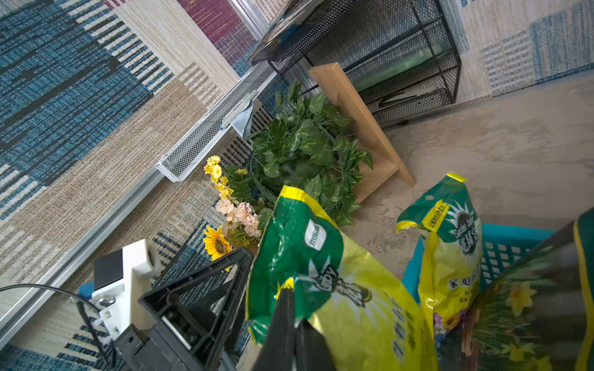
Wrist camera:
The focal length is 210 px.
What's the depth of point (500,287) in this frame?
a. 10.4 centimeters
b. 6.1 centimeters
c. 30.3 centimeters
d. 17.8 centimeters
d. 17.8 centimeters
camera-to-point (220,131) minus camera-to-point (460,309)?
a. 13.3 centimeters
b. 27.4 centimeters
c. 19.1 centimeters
b. 27.4 centimeters
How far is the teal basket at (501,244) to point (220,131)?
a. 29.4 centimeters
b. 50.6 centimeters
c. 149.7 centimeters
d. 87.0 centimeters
b. 50.6 centimeters
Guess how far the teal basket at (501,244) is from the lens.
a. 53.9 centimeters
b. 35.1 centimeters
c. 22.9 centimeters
c. 22.9 centimeters
